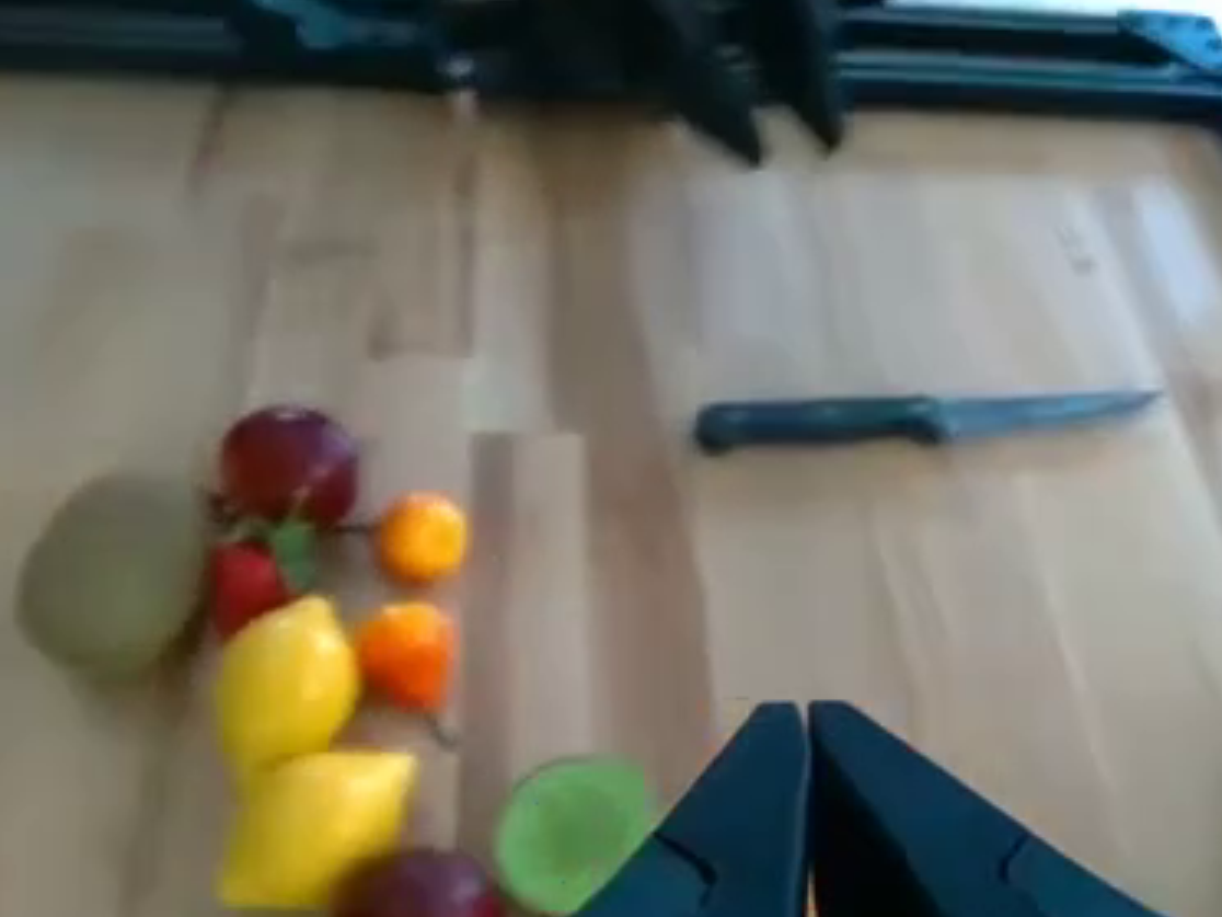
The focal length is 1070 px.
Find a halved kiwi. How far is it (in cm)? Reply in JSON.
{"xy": [576, 820], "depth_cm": 31.6}
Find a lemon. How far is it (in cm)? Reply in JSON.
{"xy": [320, 820], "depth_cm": 30.1}
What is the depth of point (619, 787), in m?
0.323
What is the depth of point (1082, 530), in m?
0.438
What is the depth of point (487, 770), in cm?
35.3
